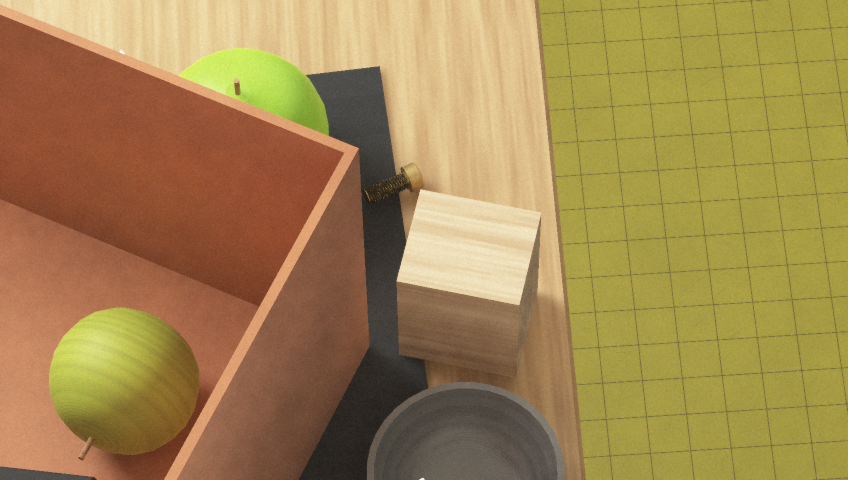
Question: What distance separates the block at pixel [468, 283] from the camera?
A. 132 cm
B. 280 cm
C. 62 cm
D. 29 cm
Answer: A. 132 cm

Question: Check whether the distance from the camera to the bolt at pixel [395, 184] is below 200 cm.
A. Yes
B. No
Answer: A. Yes

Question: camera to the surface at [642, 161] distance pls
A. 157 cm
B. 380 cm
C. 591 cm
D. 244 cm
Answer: D. 244 cm

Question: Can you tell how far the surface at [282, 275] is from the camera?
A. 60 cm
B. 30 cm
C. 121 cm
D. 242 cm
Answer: C. 121 cm

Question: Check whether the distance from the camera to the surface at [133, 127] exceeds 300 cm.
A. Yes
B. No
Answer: B. No

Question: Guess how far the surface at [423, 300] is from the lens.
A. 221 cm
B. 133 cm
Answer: B. 133 cm

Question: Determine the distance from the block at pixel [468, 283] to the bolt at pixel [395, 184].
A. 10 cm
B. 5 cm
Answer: A. 10 cm

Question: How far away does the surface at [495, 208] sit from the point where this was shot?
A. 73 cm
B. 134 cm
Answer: B. 134 cm

